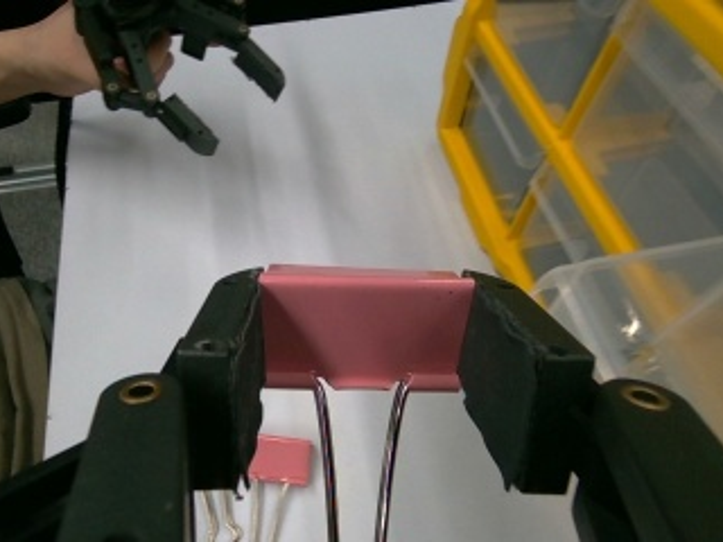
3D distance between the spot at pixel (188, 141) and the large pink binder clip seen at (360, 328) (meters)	0.259
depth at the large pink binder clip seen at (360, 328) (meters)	0.083
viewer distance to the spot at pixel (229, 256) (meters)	0.375
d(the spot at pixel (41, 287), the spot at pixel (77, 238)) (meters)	0.134
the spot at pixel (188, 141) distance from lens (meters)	0.299
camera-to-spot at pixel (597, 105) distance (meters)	0.258
